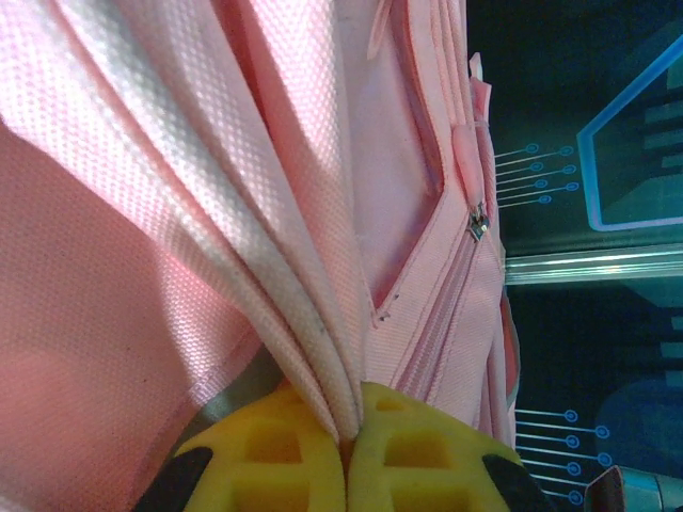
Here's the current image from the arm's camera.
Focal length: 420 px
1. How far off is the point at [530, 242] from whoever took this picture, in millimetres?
734 millimetres.
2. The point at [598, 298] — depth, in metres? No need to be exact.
0.70 metres.
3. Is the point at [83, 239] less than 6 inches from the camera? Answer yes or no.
Yes.
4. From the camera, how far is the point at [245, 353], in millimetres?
83 millimetres.
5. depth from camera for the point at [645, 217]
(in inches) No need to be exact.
25 inches.
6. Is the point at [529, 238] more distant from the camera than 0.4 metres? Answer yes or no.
Yes.
